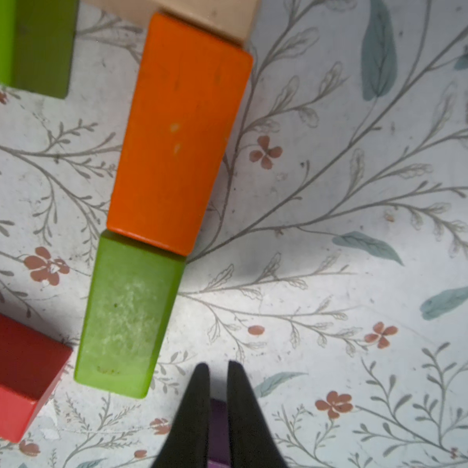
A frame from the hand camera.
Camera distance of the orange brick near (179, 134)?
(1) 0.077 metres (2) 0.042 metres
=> (1) 0.077 metres
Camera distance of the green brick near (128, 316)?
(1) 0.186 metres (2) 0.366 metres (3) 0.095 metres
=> (3) 0.095 metres
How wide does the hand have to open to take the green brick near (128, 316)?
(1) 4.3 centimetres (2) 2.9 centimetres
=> (2) 2.9 centimetres
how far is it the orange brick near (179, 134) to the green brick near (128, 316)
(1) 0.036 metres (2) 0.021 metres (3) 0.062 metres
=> (3) 0.062 metres
